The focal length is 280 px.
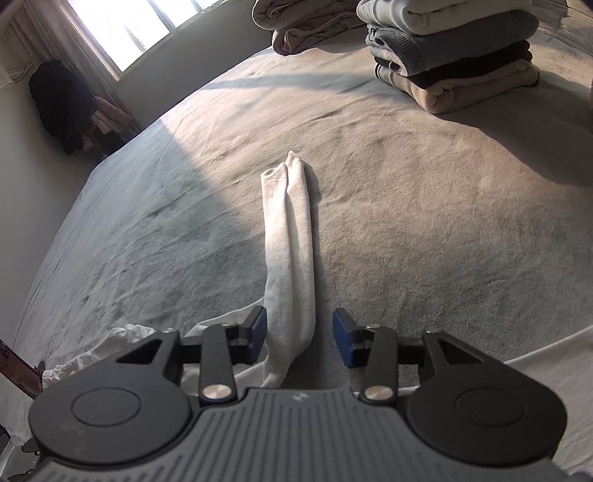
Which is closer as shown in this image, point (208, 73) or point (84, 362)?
point (84, 362)

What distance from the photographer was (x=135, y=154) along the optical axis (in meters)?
0.97

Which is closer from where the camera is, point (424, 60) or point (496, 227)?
point (496, 227)

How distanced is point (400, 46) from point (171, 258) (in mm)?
356

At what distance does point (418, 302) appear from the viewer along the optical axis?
0.16m

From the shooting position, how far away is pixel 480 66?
20.4 cm

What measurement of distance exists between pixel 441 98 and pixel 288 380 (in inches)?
12.23

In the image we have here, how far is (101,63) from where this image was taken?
1643 millimetres

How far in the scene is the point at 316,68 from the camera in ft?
1.75

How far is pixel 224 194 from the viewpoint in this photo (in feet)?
1.18

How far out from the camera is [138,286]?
331mm

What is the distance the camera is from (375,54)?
0.29 m

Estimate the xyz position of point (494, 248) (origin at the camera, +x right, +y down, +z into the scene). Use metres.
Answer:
(0.133, 0.002, 0.152)

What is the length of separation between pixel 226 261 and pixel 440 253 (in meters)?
0.20

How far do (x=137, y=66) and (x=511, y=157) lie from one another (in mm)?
2803

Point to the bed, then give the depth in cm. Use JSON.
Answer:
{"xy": [426, 223], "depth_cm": 19.1}

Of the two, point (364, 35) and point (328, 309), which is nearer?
point (328, 309)

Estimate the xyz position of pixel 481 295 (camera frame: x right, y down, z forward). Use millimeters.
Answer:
(113, 30, 141)
